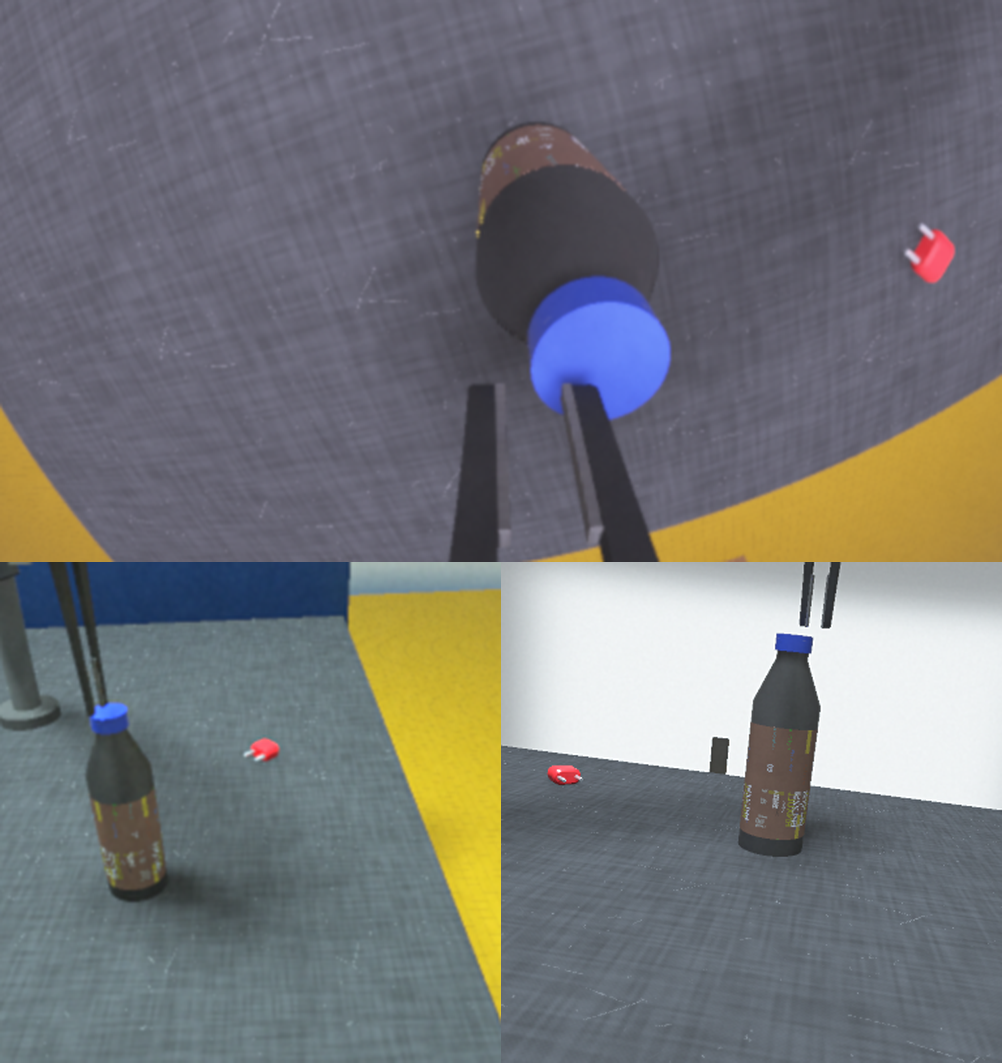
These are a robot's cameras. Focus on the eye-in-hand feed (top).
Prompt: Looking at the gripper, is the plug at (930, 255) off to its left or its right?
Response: To bring the tool in line with the plug at (930, 255), nudge it right.

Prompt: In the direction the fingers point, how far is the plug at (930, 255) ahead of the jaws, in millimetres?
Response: Looking down the gripper's axis, the fingertips are behind the plug at (930, 255) by 169 mm.

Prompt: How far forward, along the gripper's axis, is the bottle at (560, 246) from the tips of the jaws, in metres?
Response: The forward distance from the fingertips along the approach axis to the bottle at (560, 246) is 0.036 m.

